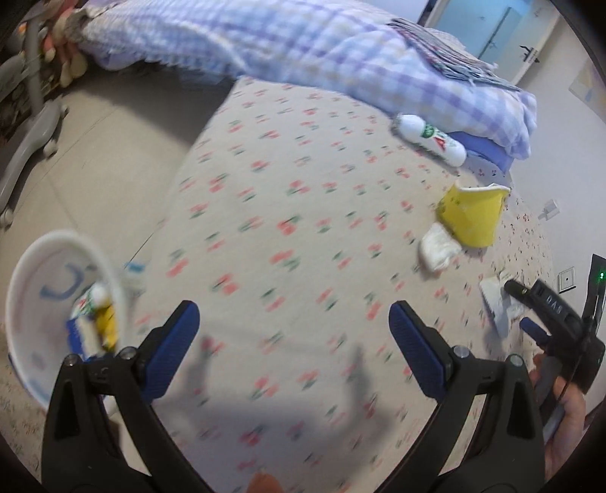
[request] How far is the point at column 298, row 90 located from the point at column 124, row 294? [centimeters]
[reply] 31
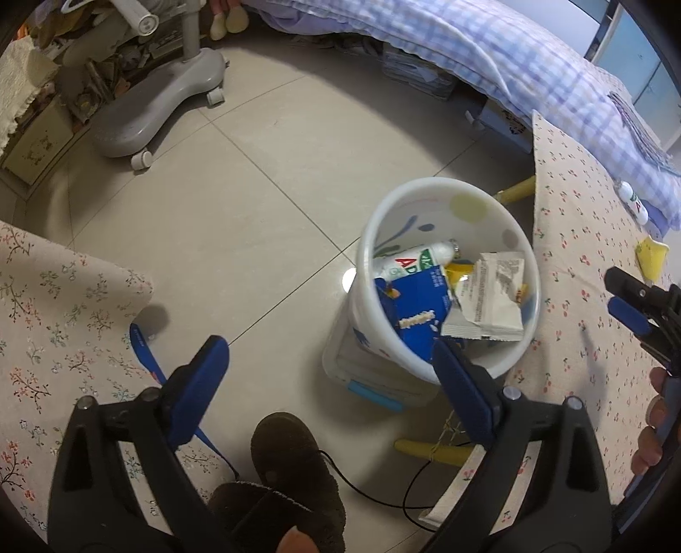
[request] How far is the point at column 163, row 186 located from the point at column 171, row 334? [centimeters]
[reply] 40
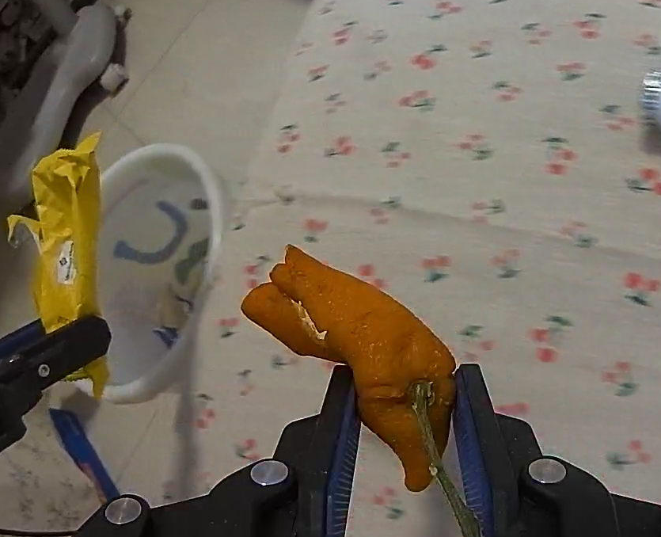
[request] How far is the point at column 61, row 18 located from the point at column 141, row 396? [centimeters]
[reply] 118
